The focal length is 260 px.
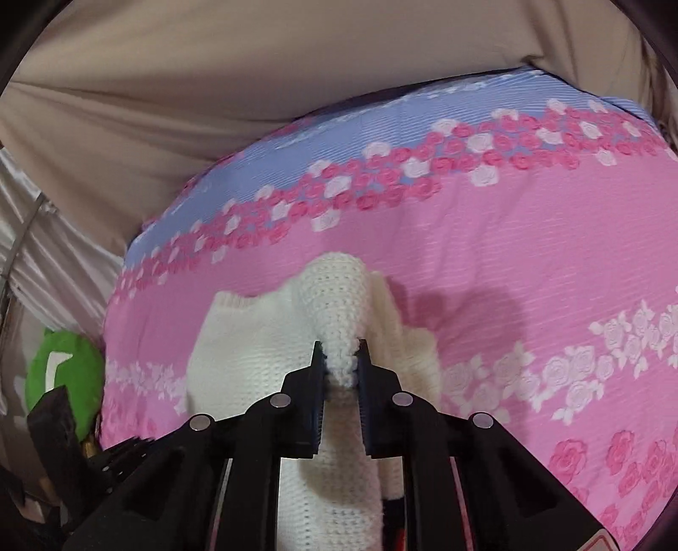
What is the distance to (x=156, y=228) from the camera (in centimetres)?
62.2

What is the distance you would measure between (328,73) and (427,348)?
1.341 ft

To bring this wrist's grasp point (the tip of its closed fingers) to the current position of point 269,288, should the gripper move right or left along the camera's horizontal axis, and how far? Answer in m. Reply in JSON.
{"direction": "left", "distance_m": 0.082}

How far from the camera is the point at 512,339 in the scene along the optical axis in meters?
0.161

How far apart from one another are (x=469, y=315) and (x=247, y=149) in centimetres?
57.7

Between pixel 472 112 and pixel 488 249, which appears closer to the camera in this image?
pixel 488 249

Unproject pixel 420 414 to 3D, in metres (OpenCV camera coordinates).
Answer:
(0.024, 0.039, 0.069)

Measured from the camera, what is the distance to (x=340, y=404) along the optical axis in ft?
0.365

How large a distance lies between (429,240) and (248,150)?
493mm

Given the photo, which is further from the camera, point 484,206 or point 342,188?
point 342,188

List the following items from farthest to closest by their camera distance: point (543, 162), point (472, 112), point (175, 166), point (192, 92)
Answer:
point (175, 166), point (192, 92), point (472, 112), point (543, 162)

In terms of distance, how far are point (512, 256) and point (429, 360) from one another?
4.42 inches

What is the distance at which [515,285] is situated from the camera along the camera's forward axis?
6.87 inches

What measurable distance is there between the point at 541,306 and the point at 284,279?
25.4cm

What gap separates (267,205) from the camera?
1.205 ft

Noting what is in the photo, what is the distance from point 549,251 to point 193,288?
1.513 feet

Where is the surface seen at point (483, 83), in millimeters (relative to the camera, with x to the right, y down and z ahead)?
(214, -303, 257)

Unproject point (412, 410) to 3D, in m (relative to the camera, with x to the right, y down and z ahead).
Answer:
(0.022, 0.038, 0.071)

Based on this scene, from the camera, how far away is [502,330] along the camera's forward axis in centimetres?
16.8

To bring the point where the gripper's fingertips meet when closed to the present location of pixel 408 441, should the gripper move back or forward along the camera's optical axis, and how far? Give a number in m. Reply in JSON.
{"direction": "back", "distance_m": 0.068}

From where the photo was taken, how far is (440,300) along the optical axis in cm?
20.1

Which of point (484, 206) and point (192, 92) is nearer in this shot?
point (484, 206)

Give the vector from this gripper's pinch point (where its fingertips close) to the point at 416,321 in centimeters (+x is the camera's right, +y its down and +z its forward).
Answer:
(5.9, -0.8, 7.2)

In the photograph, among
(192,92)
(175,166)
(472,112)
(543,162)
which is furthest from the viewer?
(175,166)

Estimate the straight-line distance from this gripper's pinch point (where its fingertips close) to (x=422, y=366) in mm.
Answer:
77

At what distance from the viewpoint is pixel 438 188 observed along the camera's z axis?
0.241 m

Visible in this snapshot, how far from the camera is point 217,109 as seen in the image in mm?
400
